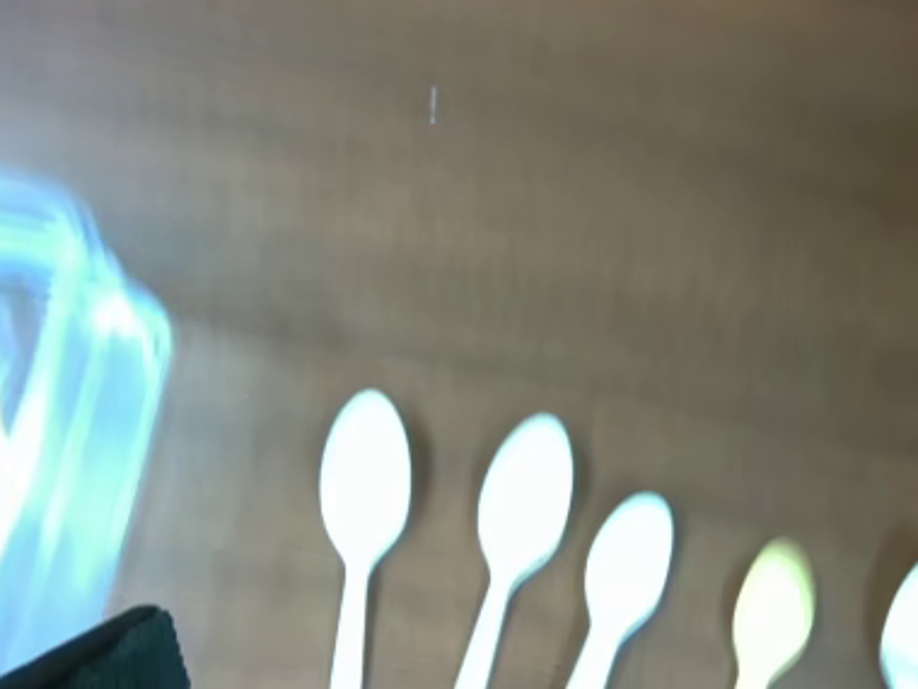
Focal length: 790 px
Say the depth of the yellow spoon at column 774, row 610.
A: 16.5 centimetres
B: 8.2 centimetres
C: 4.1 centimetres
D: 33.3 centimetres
D
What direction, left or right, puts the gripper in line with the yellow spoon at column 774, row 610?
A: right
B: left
A
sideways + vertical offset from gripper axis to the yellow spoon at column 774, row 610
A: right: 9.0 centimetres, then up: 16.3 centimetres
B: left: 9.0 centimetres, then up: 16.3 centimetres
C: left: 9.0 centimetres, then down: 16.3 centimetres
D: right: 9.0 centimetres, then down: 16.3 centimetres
D
